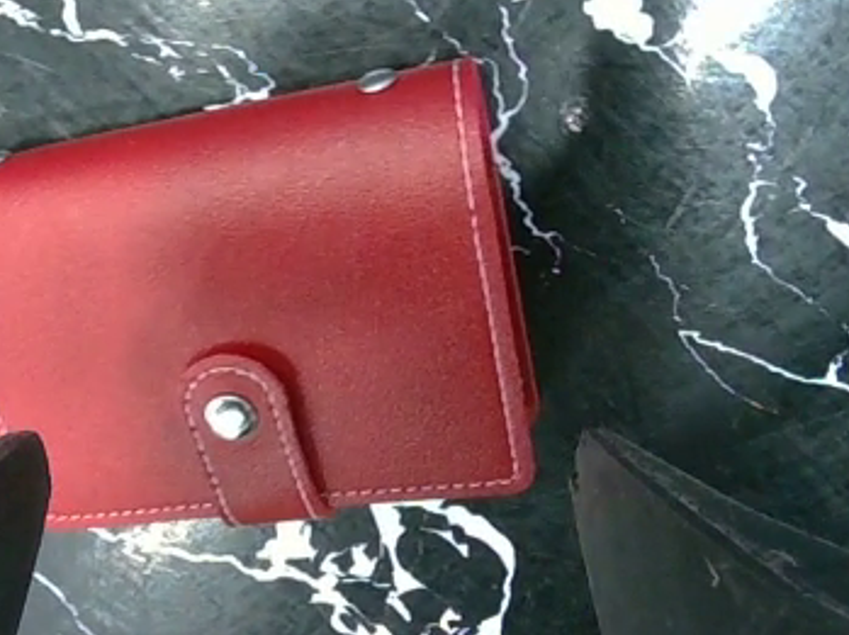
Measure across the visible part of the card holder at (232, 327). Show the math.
Real size ≈ 7.8 cm
Opposite edges: (190, 115), (263, 522)
Size in the image = √((263 − 190)² + (522 − 115)²) = 413 px
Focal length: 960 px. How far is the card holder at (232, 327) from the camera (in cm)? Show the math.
Distance from the camera = focal length × real size ÷ size in the image = 960 × 7.8 ÷ 413 = 18.1 cm
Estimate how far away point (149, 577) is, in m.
0.23
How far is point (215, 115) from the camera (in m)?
0.16
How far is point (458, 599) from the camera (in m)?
0.21
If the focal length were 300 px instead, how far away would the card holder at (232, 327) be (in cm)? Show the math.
Distance from the camera = focal length × real size ÷ size in the image = 300 × 7.8 ÷ 413 = 5.7 cm
